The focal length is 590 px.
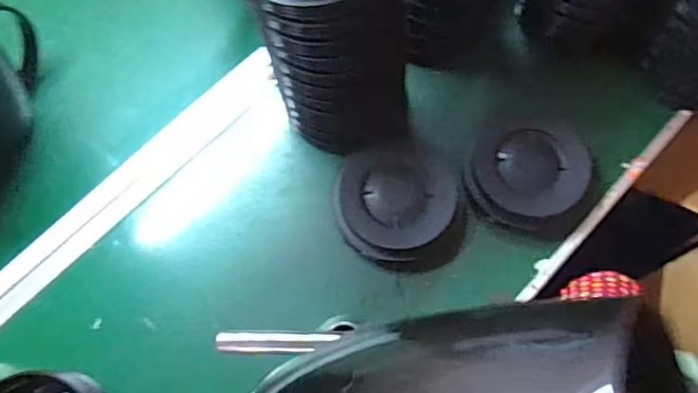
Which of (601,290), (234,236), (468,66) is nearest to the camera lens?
(601,290)

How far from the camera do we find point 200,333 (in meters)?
0.54

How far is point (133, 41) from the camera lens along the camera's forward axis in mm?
645

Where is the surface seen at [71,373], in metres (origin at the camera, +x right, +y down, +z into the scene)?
(-0.244, 0.156, 0.516)

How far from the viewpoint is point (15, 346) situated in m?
0.53

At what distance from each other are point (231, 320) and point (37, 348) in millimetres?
175

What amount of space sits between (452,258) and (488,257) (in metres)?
0.03

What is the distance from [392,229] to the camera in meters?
0.55

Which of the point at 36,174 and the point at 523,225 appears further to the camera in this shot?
the point at 36,174

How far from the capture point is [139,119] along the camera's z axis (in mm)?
629

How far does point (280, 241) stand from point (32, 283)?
9.43 inches

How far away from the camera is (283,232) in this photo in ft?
1.85

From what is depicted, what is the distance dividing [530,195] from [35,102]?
1.675 ft

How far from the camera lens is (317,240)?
561 millimetres

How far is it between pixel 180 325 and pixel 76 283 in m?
0.11

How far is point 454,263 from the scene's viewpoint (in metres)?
0.55

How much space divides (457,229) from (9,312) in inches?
16.97

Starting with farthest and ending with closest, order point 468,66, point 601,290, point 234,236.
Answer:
point 468,66 → point 234,236 → point 601,290

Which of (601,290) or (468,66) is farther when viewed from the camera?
(468,66)

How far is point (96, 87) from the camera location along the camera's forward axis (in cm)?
62.8

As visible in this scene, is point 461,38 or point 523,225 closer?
point 523,225

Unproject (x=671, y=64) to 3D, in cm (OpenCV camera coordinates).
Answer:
(31.9, -13.1, 57.9)

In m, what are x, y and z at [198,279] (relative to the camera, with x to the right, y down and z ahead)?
(-0.141, 0.078, 0.551)
